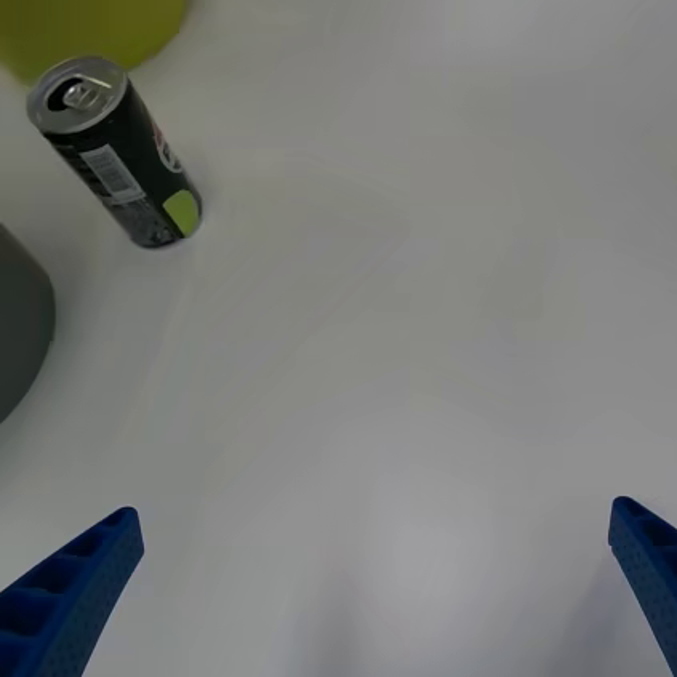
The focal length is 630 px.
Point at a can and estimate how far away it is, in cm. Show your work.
Location: (117, 152)
Opposite edges: (84, 183), (155, 123)
Apparent span = sqrt((155 - 84)^2 + (183 - 123)^2) = 93 px
Actual span ≈ 4.9 cm
Distance = focal length * actual span / apparent span = 630 * 4.9 / 93 = 33.2 cm
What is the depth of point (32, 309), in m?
0.355
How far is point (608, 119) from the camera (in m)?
0.383
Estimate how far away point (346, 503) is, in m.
0.306
